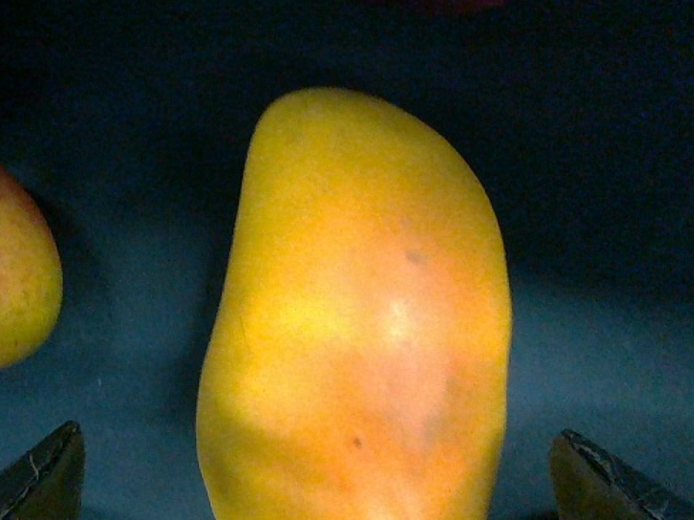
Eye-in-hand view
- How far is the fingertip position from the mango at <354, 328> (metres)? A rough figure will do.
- Distance from the claw tips to the mango at <354, 328> is estimated at 0.02 metres.
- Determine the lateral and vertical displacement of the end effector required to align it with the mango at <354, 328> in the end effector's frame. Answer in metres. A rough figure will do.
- Aligning the claw with the mango at <354, 328> in the end effector's frame takes 0.01 metres right and 0.02 metres up.
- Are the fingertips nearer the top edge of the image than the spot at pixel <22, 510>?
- Yes.
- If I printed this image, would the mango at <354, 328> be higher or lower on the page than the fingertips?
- In the image, the mango at <354, 328> appears higher than the fingertips.
